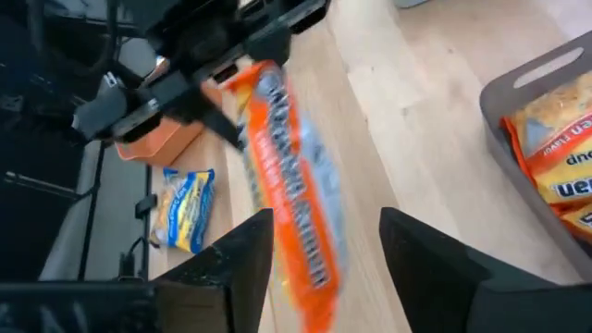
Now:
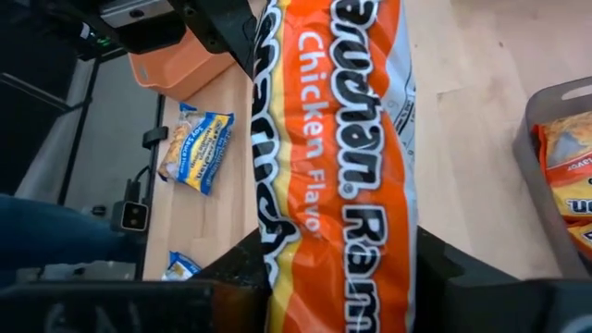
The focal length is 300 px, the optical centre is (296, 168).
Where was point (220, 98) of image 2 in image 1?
[200, 157]
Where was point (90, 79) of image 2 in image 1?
[97, 165]
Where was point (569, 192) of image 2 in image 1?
[551, 178]
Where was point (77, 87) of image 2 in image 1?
[85, 175]
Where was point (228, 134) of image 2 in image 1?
[212, 190]
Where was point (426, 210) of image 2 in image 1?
hidden
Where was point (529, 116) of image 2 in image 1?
[486, 111]
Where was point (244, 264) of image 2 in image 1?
on the gripper
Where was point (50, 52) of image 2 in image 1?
[59, 148]
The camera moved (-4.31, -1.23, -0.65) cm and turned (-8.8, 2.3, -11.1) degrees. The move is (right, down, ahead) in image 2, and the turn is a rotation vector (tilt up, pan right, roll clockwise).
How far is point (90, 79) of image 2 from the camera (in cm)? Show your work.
Same point in image 1: (97, 165)
Lens distortion: small
Without the rotation = (97, 165) rotated by (8.8, -2.3, 11.1) degrees = (83, 76)
Shift in x = 83 - 90 = -7 px, too small to triangulate
Depth by eye ≈ 230.8 cm
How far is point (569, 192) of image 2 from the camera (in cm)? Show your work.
Same point in image 1: (551, 178)
Lens distortion: small
Without the rotation = (551, 178) rotated by (8.8, -2.3, 11.1) degrees = (528, 179)
Shift in x = 528 - 569 = -41 px
Pixels from centre = 528 - 296 = 232 px
Depth = (focal length × move right - pixels from centre × move ahead) / shift = (300 × (-4.31) - 232 × (-0.65)) / (-41) = (-1293 - (-150.8)) / (-41) = -1142.2 / (-41) = 27.9 cm
